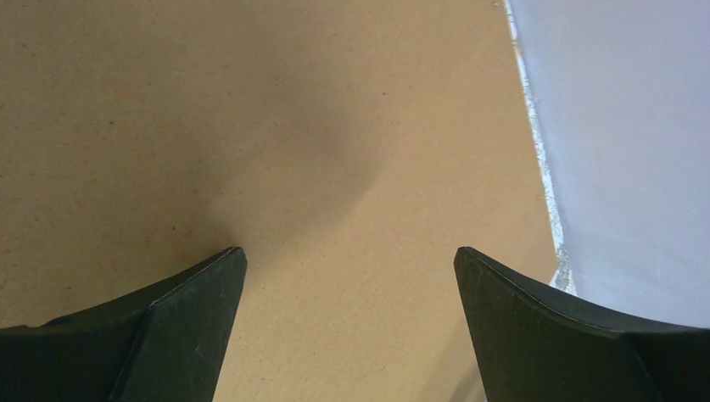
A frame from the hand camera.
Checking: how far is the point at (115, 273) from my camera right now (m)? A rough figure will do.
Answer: Approx. 0.12 meters
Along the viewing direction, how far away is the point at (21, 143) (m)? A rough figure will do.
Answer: Approx. 0.10 meters
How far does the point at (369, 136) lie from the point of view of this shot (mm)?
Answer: Approx. 185 millimeters
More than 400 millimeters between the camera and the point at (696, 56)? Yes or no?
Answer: No
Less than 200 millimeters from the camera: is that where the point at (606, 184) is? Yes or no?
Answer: No
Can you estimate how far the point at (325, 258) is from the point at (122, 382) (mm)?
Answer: Approx. 116 millimeters
